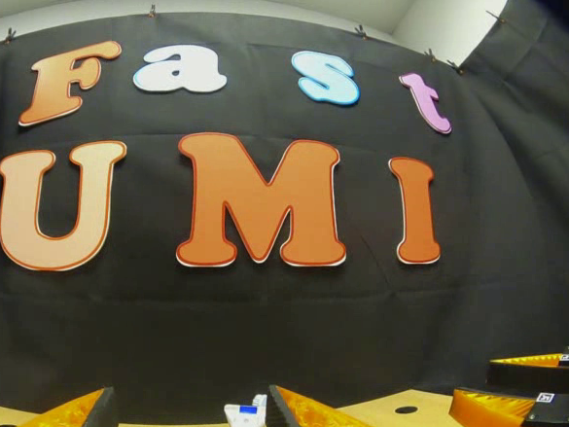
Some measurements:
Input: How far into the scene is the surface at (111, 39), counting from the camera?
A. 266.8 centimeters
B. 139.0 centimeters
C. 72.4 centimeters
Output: C
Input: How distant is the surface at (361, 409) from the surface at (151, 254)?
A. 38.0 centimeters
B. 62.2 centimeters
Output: B
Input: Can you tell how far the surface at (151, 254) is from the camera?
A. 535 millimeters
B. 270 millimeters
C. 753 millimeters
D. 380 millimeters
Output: A
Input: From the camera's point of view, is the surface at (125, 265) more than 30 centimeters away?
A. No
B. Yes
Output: B
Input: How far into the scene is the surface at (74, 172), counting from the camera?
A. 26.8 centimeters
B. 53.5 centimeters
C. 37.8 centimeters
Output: B
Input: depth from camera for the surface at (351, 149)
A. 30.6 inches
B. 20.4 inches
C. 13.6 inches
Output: A
